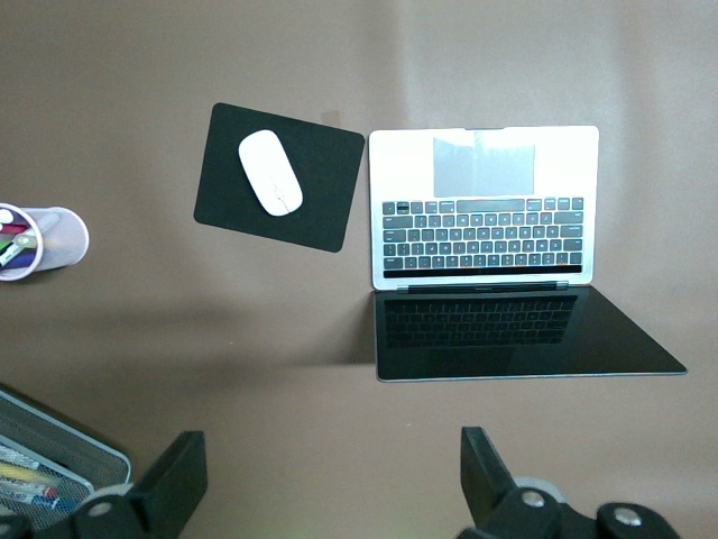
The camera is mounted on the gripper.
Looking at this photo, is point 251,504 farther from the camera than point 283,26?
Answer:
yep
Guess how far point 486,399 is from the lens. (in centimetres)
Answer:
about 62.5 centimeters
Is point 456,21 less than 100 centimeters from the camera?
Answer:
yep
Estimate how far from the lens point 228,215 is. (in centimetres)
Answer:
about 59.4 centimeters
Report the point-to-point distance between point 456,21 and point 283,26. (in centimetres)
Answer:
about 22.4 centimeters
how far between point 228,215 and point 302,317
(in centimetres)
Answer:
about 17.3 centimeters
